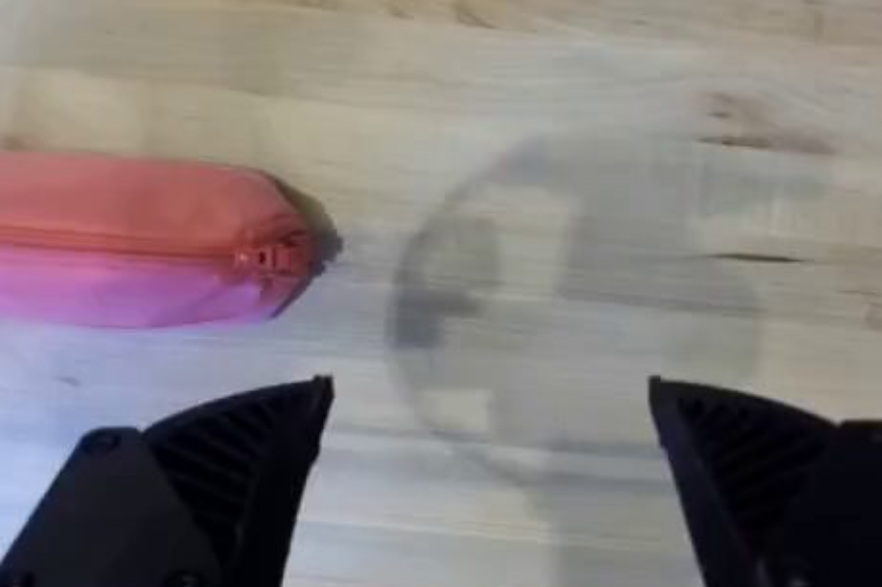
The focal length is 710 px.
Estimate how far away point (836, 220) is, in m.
0.383
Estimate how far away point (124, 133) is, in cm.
37.1
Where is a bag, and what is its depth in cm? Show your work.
Position in the image: (83, 239)
Endpoints: (81, 323), (89, 154)
Size in pixels = √((89 - 81)² + (323 - 154)²) = 169 px
Real size ≈ 7.7 cm
Distance from the camera = focal length · real size / size in pixels = 710 · 7.7 / 169 = 32.3 cm
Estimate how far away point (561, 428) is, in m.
0.402
